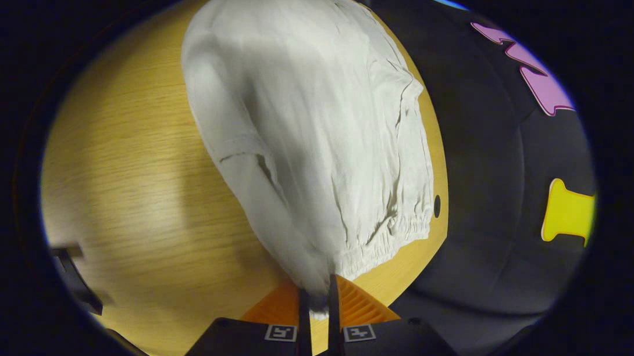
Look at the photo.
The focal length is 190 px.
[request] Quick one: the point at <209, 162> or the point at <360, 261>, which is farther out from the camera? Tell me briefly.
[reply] It would be the point at <360, 261>.
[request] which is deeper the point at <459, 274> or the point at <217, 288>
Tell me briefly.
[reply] I think the point at <459, 274>.
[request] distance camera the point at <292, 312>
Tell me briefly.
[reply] 7.3 cm from the camera.
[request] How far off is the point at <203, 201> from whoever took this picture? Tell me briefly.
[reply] About 9.7 cm from the camera.
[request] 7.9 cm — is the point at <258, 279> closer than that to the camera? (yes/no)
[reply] no
